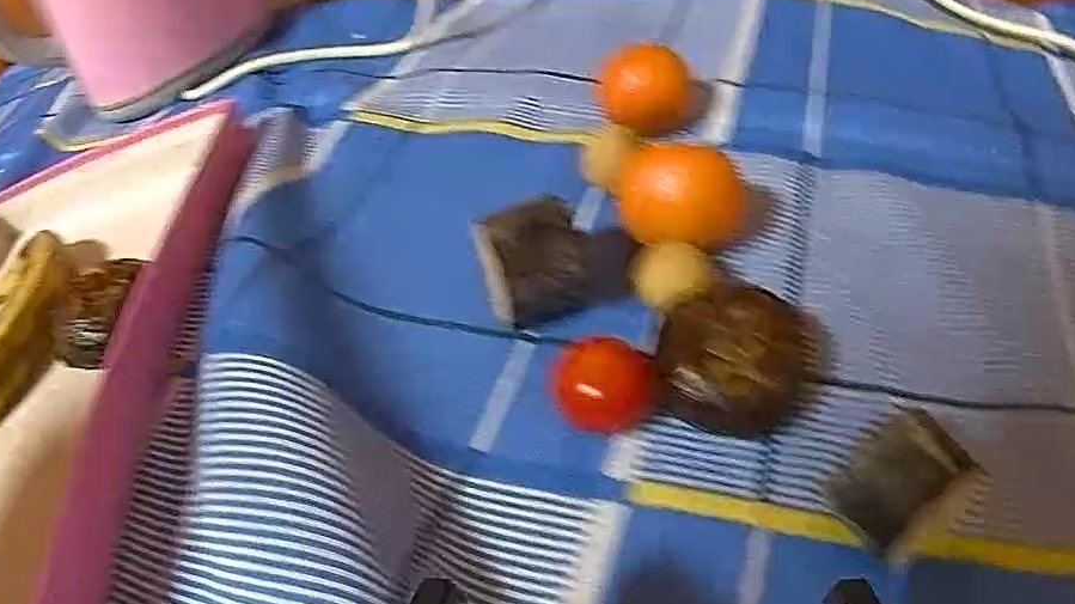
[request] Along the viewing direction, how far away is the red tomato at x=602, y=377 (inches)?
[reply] 7.3 in.
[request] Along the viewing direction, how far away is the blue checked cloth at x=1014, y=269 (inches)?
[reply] 9.1 in.
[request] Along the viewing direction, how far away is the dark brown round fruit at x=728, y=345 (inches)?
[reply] 7.4 in.
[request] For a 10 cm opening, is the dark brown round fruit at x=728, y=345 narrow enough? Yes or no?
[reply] Yes.
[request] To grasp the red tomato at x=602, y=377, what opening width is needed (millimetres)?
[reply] 27 mm.
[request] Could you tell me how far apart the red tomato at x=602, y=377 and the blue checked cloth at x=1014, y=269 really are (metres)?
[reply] 0.153 m.
